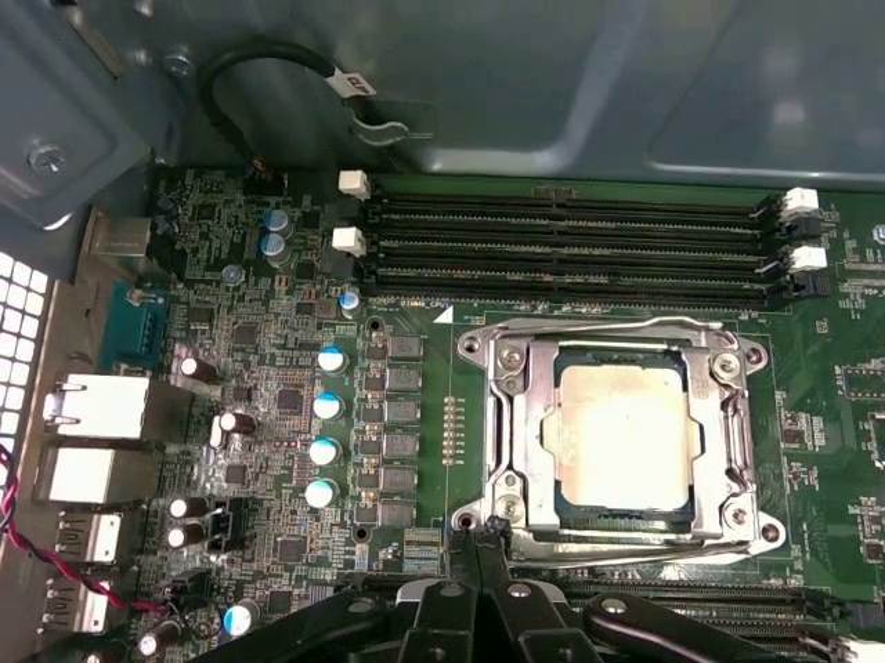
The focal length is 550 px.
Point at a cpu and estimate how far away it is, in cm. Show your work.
Location: (618, 435)
Edges: (542, 435), (689, 438)
Apparent size = sqrt((689 - 542)^2 + (438 - 435)^2) = 147 px
True size ≈ 4.5 cm
Distance = focal length * true size / apparent size = 550 * 4.5 / 147 = 16.8 cm
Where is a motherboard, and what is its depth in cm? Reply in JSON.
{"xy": [278, 401], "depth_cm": 17.8}
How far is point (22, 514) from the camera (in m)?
0.140
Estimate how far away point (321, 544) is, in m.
0.168
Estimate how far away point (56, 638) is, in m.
0.150
